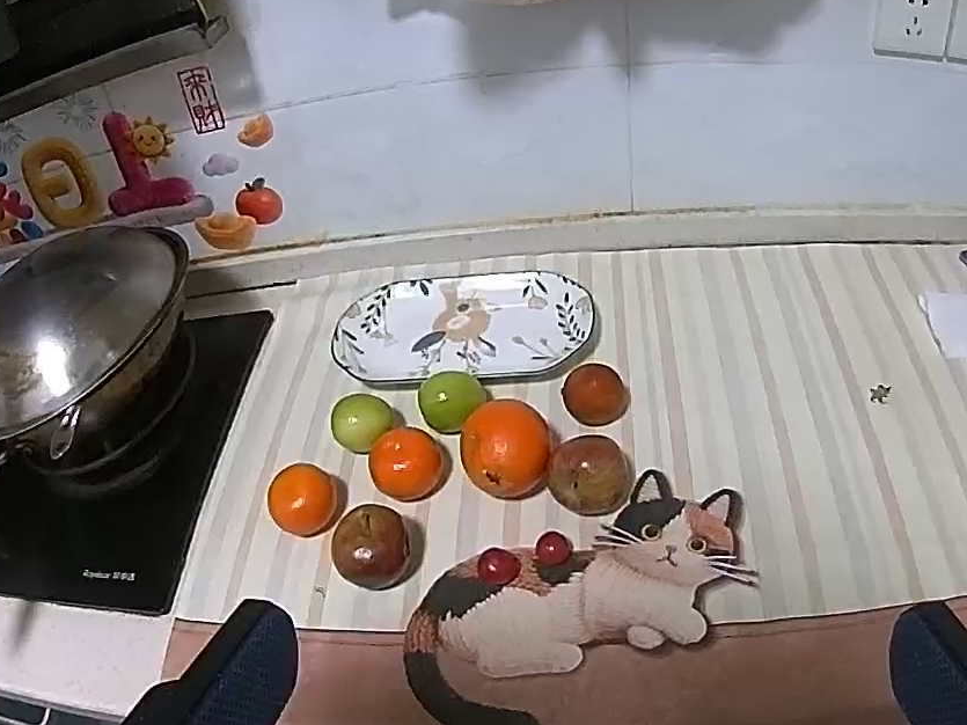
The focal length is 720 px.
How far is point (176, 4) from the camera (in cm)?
49.9
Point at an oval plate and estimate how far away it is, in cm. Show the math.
Pixel: (379, 356)
Edges: (333, 340), (597, 319)
Span in pixels = sqrt((597 - 333)^2 + (340 - 319)^2) = 265 px
Physical span: about 28.4 cm
Depth = focal length * physical span / span in pixels = 720 * 28.4 / 265 = 77.2 cm
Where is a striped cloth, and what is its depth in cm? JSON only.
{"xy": [830, 402], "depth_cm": 66.4}
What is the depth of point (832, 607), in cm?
52.2
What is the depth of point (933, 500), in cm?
58.1
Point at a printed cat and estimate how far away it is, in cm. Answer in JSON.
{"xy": [599, 600], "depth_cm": 53.9}
